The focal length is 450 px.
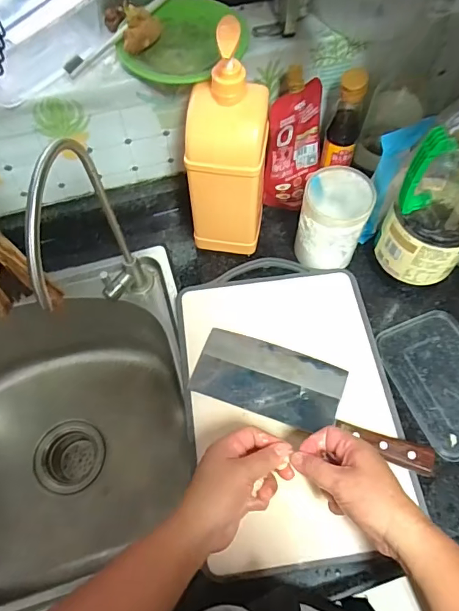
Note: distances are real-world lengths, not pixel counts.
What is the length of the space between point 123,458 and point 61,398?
0.14 meters

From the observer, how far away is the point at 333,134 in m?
0.60

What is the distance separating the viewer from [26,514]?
0.67m

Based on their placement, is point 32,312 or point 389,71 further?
point 32,312

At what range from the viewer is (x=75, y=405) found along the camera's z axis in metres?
0.72

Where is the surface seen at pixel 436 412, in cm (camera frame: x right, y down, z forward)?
(24.6, 12.7, 53.3)

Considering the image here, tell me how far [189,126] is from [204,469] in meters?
0.35

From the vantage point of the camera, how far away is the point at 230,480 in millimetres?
388

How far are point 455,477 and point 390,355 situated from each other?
15.2cm

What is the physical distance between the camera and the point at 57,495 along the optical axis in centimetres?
68.7

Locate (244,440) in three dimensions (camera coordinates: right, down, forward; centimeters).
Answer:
(1.5, 13.2, 44.0)

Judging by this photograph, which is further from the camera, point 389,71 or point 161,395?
point 161,395

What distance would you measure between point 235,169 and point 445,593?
16.55 inches

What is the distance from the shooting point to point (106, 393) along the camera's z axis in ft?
2.40

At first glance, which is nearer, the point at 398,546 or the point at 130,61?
the point at 398,546

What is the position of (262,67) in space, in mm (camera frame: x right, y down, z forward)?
(40, -286, 539)

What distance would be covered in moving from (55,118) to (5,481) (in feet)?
1.76

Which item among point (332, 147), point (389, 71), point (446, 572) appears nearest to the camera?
point (446, 572)

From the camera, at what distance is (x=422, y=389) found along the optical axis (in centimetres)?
54.5

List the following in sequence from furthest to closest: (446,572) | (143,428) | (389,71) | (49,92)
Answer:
(143,428)
(389,71)
(49,92)
(446,572)

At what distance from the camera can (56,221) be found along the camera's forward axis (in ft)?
2.00

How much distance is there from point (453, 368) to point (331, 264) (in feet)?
0.65

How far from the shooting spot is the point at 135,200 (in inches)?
25.09
